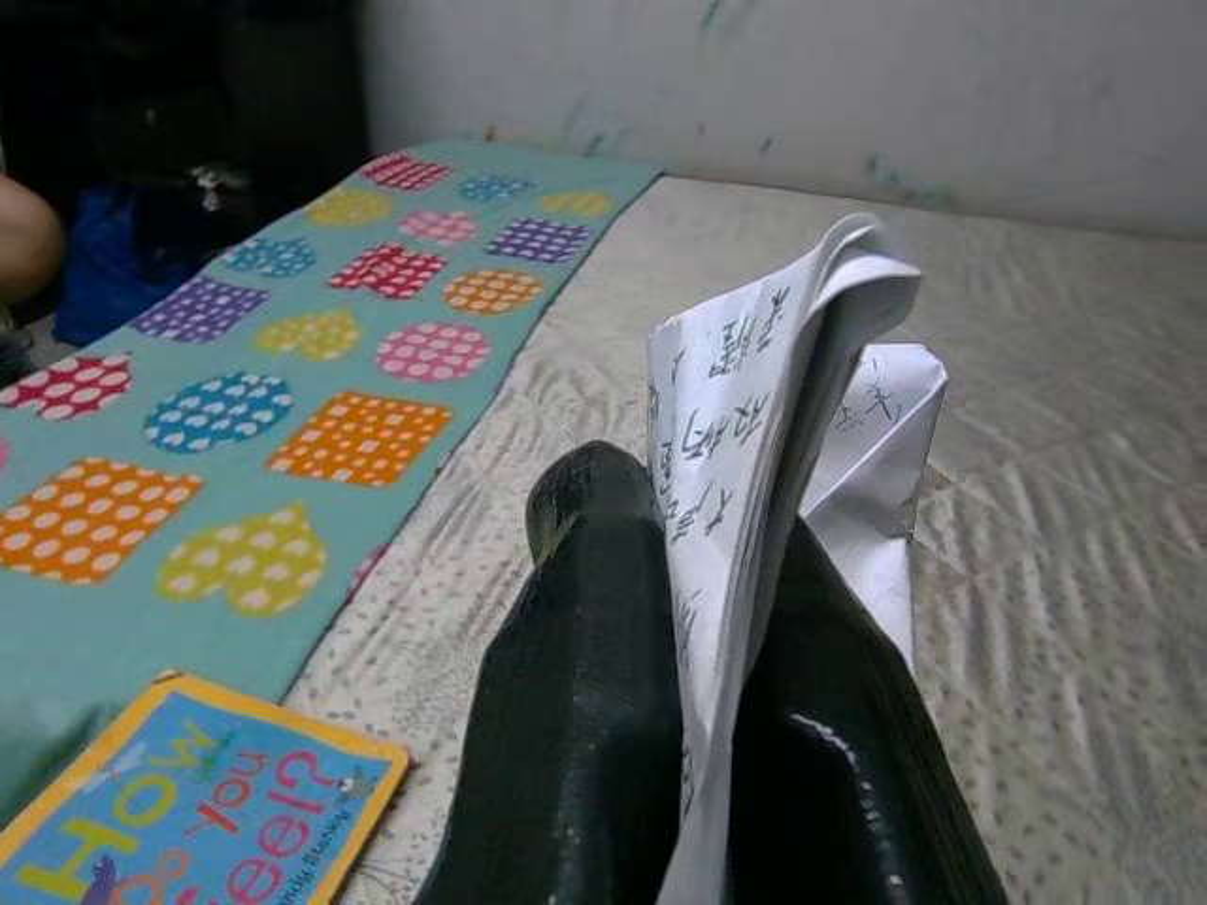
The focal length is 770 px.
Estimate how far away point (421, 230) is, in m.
1.122
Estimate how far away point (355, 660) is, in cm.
52.7
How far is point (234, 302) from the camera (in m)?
0.940
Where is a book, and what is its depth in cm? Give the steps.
Pixel: (212, 796)
Opposite edges: (46, 789), (395, 789)
Span in the image = 395 - 46 = 349 px
Real span ≈ 19.4 cm
Depth = focal length * real span / span in the image = 770 * 19.4 / 349 = 42.8 cm
